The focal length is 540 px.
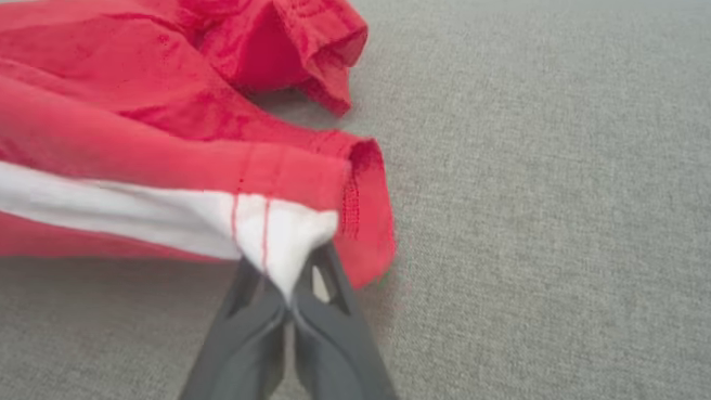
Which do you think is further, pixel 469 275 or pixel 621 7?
pixel 621 7

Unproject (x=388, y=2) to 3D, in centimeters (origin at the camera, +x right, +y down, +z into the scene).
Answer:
(2.2, -13.1, 36.0)

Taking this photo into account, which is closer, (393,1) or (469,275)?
(469,275)

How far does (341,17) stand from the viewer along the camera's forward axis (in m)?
0.239

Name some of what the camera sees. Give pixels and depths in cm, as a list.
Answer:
- garment (253, 22): 23.3 cm

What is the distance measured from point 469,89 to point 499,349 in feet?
0.464

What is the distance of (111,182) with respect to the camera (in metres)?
0.125

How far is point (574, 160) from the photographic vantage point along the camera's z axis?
8.82 inches

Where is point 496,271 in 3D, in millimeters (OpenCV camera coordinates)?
(48, 25, 184)

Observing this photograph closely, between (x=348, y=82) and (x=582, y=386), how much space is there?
17.5 cm

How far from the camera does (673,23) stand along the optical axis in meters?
0.327

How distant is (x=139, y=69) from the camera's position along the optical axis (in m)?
0.212

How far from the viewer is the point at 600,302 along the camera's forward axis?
17.5cm

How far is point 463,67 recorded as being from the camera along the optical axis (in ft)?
0.923

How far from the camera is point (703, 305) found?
0.173 meters

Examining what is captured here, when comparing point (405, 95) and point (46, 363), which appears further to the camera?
point (405, 95)

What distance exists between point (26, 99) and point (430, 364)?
13.9 cm

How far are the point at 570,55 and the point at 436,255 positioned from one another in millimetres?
163
